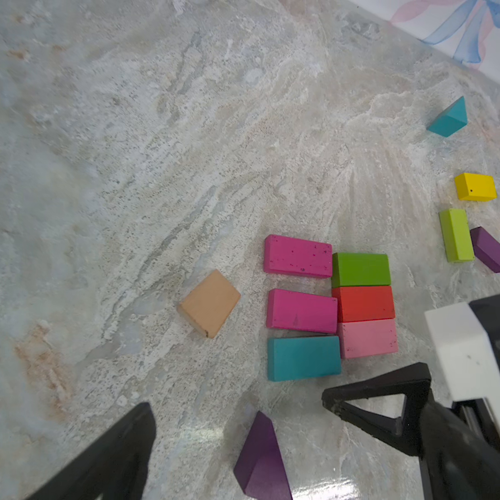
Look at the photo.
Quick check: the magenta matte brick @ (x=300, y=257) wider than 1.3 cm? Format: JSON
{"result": true}

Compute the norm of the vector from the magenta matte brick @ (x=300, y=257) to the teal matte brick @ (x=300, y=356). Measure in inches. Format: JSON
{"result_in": 3.0}

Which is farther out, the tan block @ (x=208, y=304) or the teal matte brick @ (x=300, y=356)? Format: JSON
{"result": "teal matte brick"}

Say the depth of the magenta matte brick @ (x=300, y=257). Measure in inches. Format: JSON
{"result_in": 9.4}

